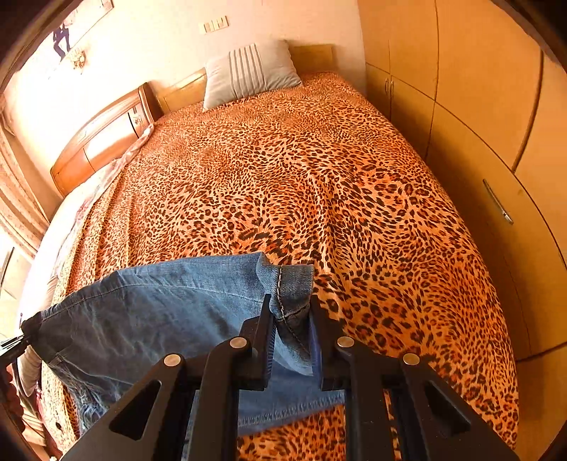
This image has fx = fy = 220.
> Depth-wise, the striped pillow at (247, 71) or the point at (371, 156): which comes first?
The point at (371, 156), I think.
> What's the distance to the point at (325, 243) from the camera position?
I'd say 30.6 cm.
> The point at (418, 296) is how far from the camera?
Looks like 23.6 cm.
